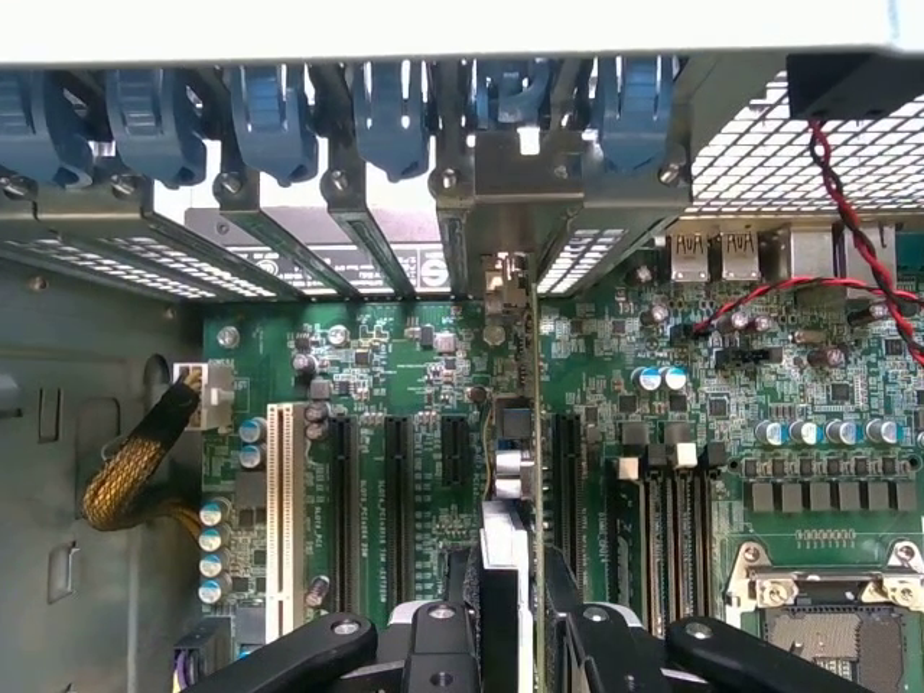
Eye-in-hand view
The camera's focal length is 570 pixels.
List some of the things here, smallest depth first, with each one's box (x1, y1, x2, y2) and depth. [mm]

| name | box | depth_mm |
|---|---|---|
| blue plastic clip | [593, 56, 674, 172] | 90 |
| blue plastic clip | [105, 69, 206, 188] | 92 |
| blue plastic clip | [231, 65, 318, 186] | 93 |
| blue plastic clip | [0, 71, 92, 188] | 93 |
| blue plastic clip | [352, 62, 430, 182] | 93 |
| blue plastic clip | [475, 59, 552, 130] | 95 |
| white expansion slot | [266, 403, 306, 642] | 201 |
| black expansion slot | [440, 414, 474, 487] | 206 |
| green motherboard | [204, 277, 924, 693] | 208 |
| black expansion slot | [552, 414, 583, 589] | 208 |
| black expansion slot | [384, 416, 416, 609] | 209 |
| black expansion slot | [329, 417, 364, 614] | 209 |

